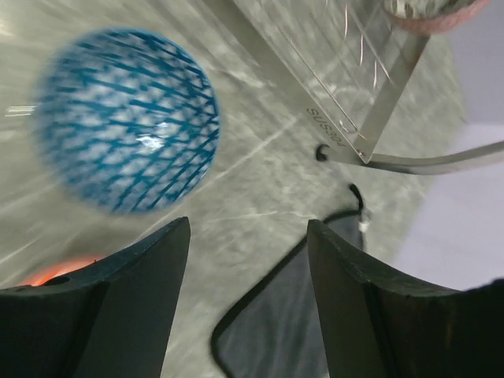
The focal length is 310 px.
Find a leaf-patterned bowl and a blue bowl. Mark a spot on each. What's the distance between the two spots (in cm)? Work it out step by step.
Leaf-patterned bowl: pixel (422, 17), depth ≈ 30.6 cm
Blue bowl: pixel (128, 118), depth ≈ 24.0 cm
Difference in the image plane ≈ 28.9 cm
Depth difference = 30.6 - 24.0 = 6.6 cm
Total distance = √(difference in the image plane² + depth difference²) = √(28.9² + 6.6²) = 29.6 cm
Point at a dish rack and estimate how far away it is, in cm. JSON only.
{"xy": [349, 109], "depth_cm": 41.7}
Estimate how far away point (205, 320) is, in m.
0.34
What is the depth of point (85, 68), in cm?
19.5
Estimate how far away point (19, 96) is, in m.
0.20
